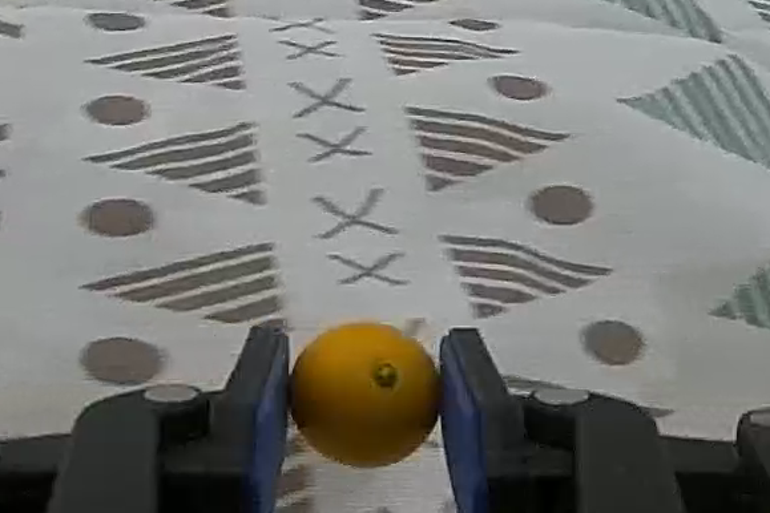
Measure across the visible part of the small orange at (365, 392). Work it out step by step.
Real span: about 2.0 cm
Edges: (365, 323), (365, 465)
Span in pixels = 465 - 323 = 142 px
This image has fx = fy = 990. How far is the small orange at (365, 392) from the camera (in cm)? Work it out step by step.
Depth = focal length * real span / span in pixels = 990 * 2.0 / 142 = 13.9 cm
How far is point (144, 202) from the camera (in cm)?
25.8
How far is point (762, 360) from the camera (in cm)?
25.4
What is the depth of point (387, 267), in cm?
25.6
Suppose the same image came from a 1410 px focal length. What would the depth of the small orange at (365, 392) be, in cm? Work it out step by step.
Depth = focal length * real span / span in pixels = 1410 * 2.0 / 142 = 19.9 cm
